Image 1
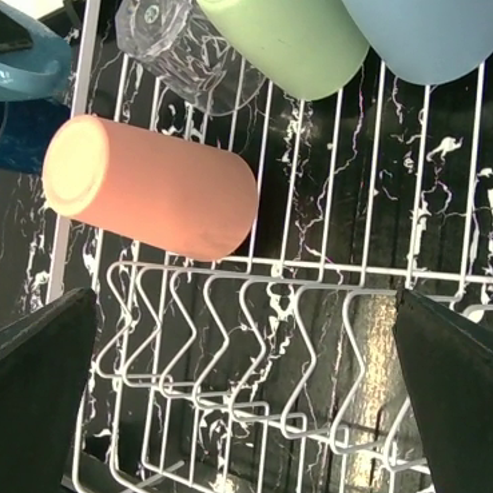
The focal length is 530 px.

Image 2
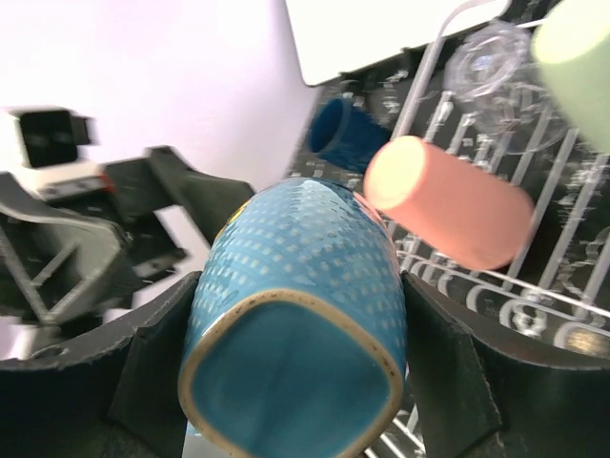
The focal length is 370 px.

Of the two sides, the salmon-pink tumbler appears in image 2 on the right.
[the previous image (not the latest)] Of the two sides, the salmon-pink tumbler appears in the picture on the left.
